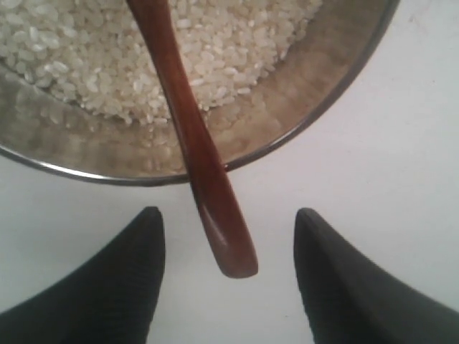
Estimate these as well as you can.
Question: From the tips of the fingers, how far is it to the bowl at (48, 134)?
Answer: ~7.0 cm

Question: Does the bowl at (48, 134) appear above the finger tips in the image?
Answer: yes

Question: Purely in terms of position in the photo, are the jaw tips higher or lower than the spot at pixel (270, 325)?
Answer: higher

